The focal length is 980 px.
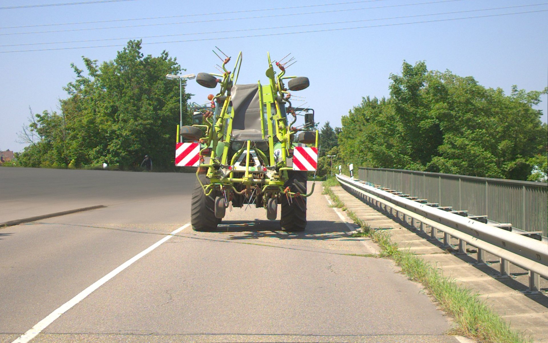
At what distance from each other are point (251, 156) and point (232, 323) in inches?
364

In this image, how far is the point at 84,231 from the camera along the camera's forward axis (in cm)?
1943

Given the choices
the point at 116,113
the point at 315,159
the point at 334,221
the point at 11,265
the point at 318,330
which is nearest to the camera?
the point at 318,330

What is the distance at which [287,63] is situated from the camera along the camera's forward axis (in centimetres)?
1797

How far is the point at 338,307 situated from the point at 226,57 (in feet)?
28.8

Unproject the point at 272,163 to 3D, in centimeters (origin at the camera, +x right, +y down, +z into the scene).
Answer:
(1, -9, 1845)

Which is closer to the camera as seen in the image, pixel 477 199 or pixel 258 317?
pixel 258 317

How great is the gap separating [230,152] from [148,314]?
816cm

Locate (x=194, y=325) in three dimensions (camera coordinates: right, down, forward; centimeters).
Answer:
(-71, 142, 892)

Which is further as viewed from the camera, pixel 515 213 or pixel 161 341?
pixel 515 213

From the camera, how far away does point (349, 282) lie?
11.8 metres

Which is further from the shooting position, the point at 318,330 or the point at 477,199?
the point at 477,199

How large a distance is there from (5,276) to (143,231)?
7.46 meters

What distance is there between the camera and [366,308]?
32.3 feet

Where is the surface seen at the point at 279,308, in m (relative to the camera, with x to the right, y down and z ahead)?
(0.07, 1.39, 9.77)

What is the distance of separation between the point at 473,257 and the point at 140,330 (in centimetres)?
645

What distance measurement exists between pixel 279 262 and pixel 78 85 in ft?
224

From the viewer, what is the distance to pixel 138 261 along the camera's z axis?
46.0ft

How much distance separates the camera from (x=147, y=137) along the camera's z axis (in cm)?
6858

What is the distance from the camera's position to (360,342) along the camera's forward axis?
8.11 meters

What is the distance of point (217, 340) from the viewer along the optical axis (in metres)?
8.19

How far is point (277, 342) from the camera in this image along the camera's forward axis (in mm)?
8113

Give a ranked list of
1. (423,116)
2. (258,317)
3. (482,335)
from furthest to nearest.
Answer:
1. (423,116)
2. (258,317)
3. (482,335)
